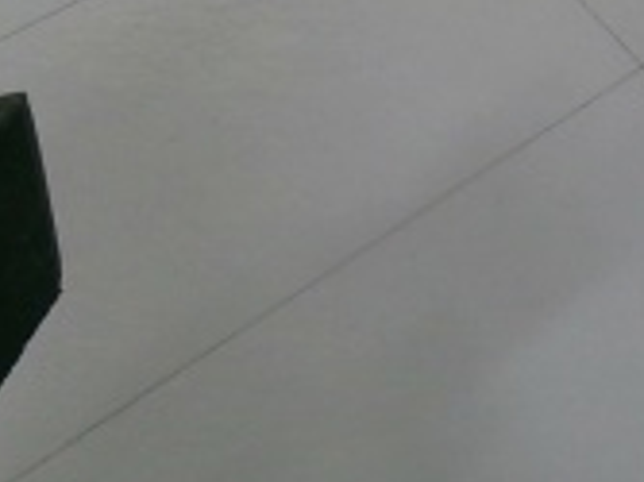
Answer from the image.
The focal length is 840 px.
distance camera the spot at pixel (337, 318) 18.1cm or so.
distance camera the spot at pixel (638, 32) 20.6cm or so.
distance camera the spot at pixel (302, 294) 18.3cm or so.
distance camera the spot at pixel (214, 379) 17.6cm or so.
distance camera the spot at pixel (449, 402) 17.4cm or so.
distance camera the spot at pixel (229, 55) 20.4cm or so.
